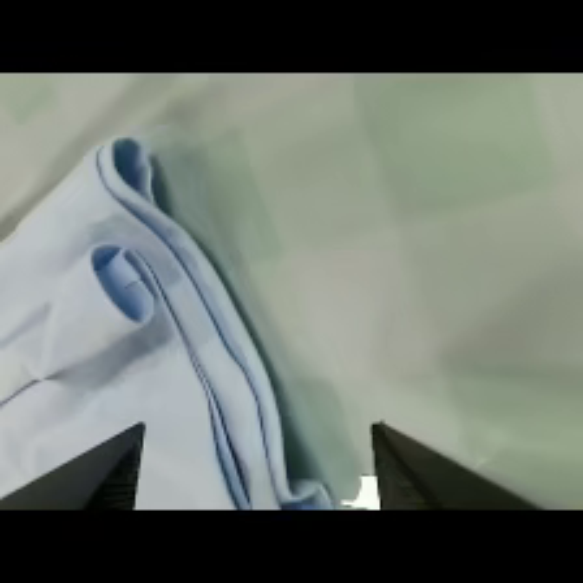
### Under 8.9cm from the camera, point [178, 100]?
no

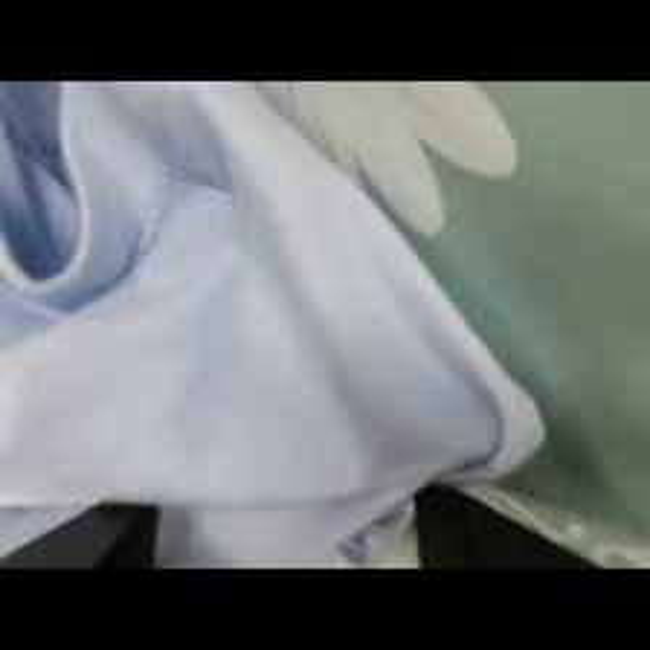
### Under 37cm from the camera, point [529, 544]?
yes

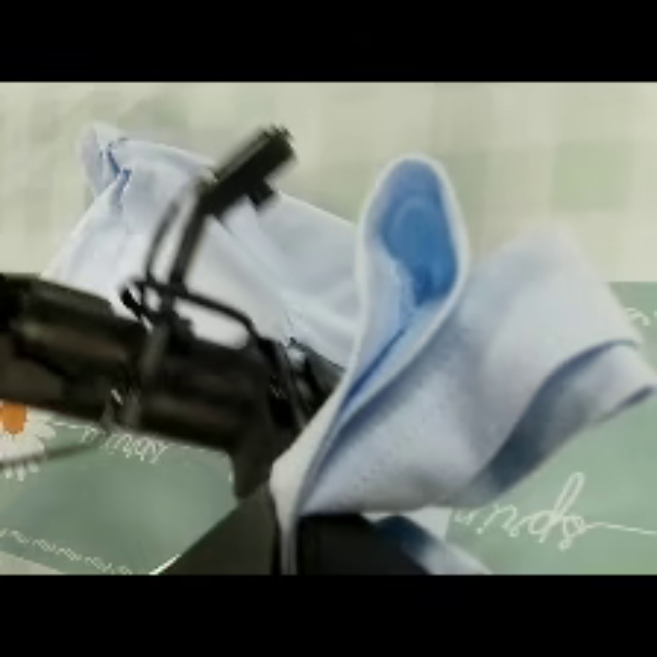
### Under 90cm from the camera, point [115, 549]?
yes

